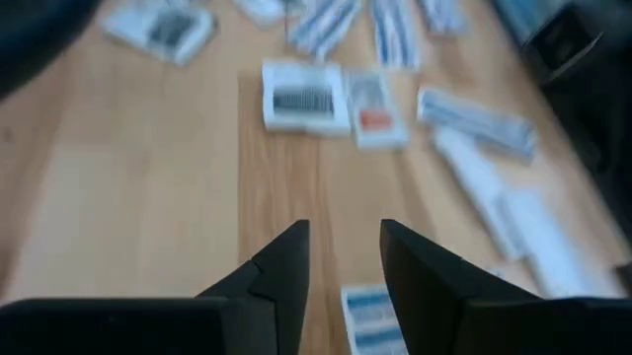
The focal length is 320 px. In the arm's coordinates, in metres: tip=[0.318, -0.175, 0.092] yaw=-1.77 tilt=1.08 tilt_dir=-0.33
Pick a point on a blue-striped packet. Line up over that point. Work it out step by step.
Blue-striped packet: at (367, 315)
Spot straight below the gripper: (314, 292)
Gap right in the picture ≈ 0.025 m
Gap up in the picture ≈ -0.008 m
Picture right, in the arm's axes = (cos(yaw), sin(yaw)) = (cos(-1.77), sin(-1.77)) = (-0.198, -0.980)
Picture up, in the arm's axes = (-sin(yaw), cos(yaw)) = (0.980, -0.198)
Move = gap right × picture right + gap up × picture up = 0.025 × (-0.198, -0.980) + (-0.008) × (0.980, -0.198) = (-0.013, -0.023) m
Target = tip + move = (0.318, -0.175) + (-0.013, -0.023) = (0.305, -0.198) m
Distance to move = √((-0.013)² + (-0.023)²) = 0.026 m
Lined up already (within 0.02 m)? 0.026 ≥ 0.02, so no
